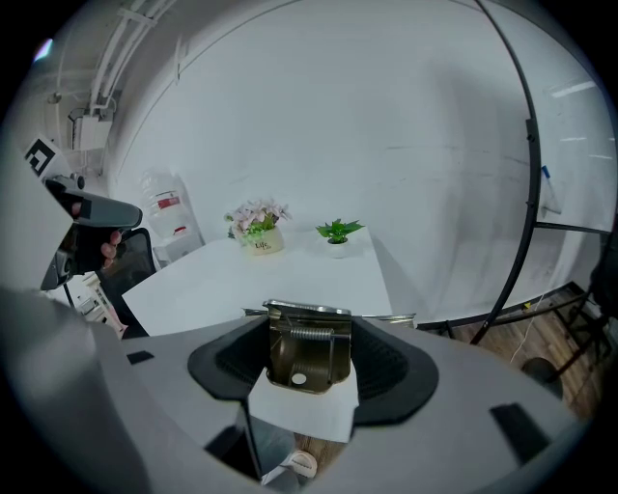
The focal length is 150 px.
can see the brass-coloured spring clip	Y
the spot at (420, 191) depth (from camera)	19.8 in
